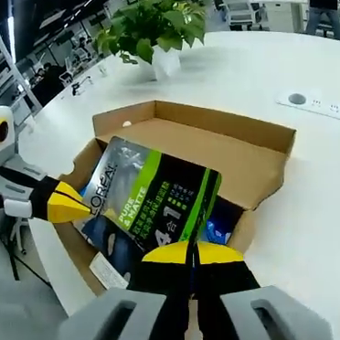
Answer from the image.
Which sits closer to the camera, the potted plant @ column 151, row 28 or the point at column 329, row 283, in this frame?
the point at column 329, row 283
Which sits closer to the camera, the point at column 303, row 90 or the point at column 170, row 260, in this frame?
the point at column 170, row 260
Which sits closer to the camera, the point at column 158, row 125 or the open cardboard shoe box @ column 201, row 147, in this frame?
the open cardboard shoe box @ column 201, row 147
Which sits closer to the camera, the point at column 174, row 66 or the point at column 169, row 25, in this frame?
the point at column 169, row 25
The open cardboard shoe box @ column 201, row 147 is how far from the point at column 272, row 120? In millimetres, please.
163 mm
